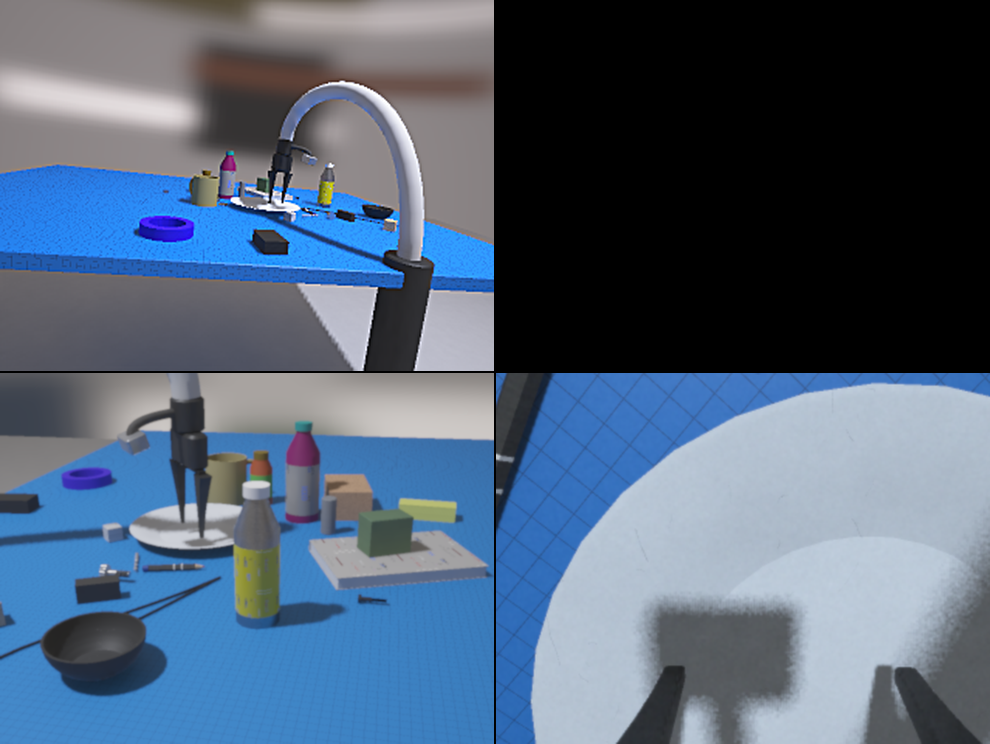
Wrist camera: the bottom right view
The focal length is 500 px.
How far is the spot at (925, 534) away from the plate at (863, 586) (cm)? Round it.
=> Estimated: 3 cm.
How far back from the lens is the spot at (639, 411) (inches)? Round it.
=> About 6 in from the camera.
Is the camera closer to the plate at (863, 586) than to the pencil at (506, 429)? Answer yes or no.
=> No
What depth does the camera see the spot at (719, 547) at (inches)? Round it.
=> 6 in.
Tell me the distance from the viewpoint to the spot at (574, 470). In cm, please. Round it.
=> 16 cm from the camera.
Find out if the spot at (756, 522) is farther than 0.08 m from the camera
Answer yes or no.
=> Yes
